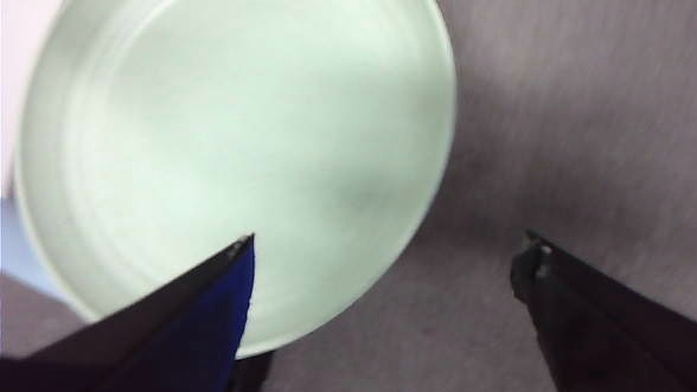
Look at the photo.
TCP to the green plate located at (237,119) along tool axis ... 5.6 in
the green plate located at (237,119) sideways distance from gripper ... left 2.9 in
